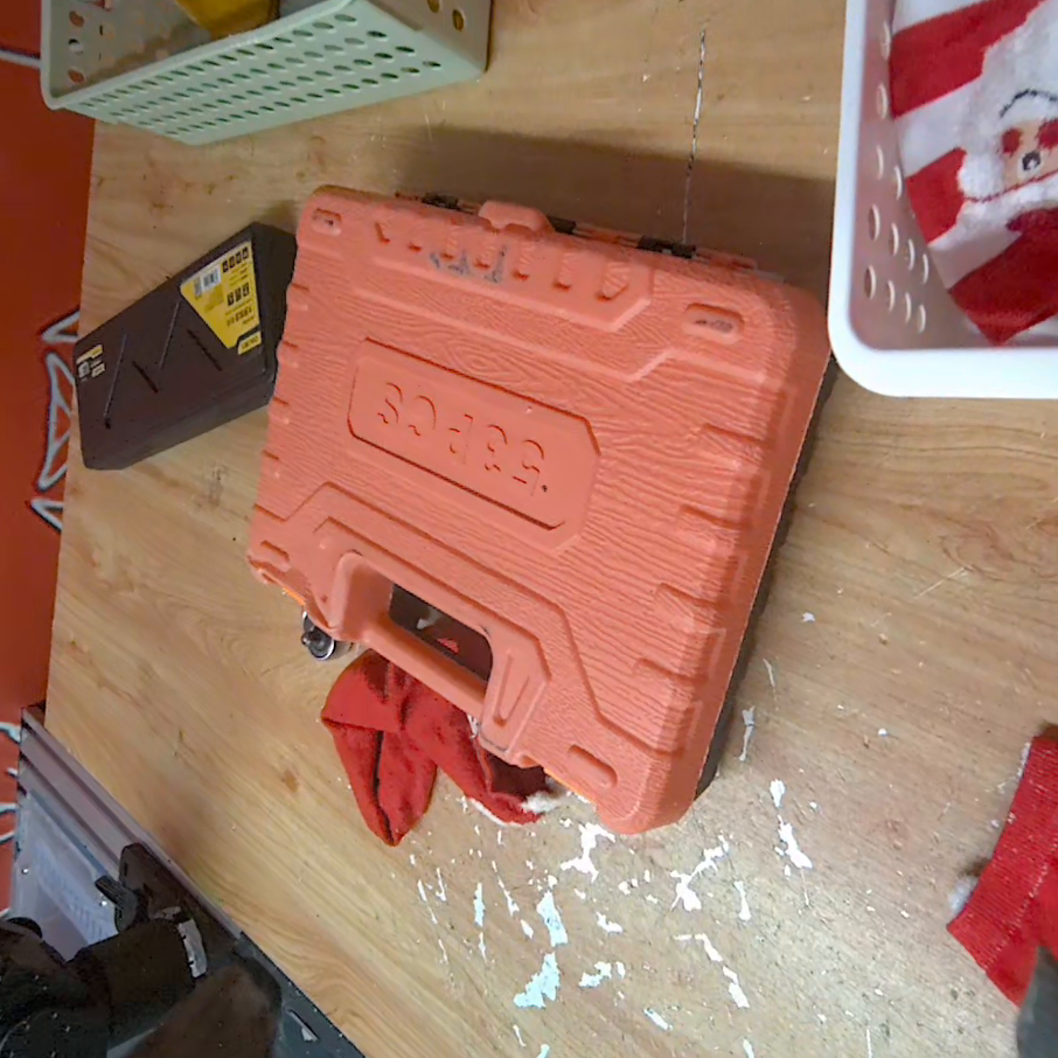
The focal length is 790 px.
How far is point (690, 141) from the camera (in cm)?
32.3
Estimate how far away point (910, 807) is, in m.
0.28
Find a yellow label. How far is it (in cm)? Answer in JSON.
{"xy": [218, 292], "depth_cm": 47.1}
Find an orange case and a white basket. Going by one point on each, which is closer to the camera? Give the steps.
Orange case: at (545, 398), depth ≈ 29.6 cm
White basket: at (375, 39), depth ≈ 34.8 cm
Comparison: 29.6 < 34.8
Closer to the camera: orange case
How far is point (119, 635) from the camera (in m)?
0.61
